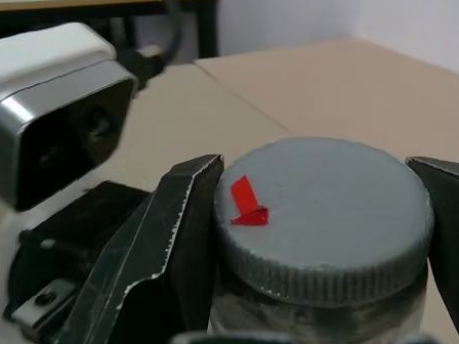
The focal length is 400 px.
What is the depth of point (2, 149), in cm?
11.1
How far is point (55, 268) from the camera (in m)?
0.138
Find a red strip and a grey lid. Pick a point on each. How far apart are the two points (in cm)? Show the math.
Red strip: pixel (254, 214), depth ≈ 7.9 cm
Grey lid: pixel (343, 242), depth ≈ 7.3 cm
Difference across the image ≈ 1.7 cm
Depth difference = 7.9 - 7.3 = 0.6 cm
Straight-line distance = √(difference across the image² + depth difference²) = √(1.7² + 0.6²) = 1.8 cm
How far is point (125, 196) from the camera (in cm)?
16.5
